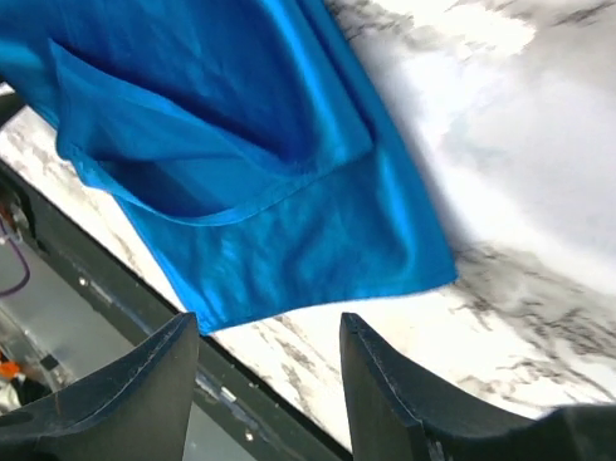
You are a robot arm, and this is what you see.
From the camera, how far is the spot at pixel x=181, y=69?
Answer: The depth is 218 millimetres.
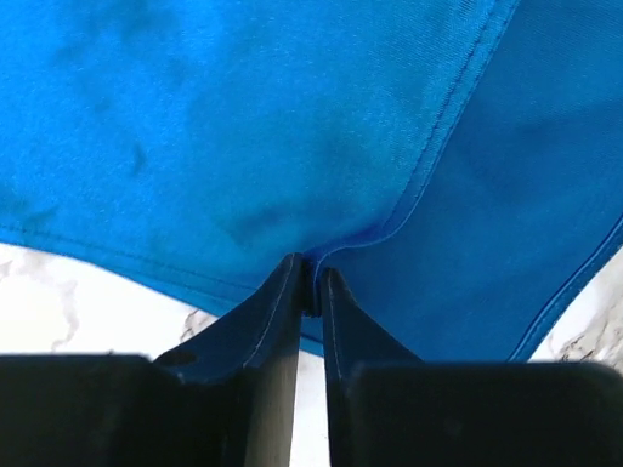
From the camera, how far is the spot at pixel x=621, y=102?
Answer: The depth is 132 millimetres.
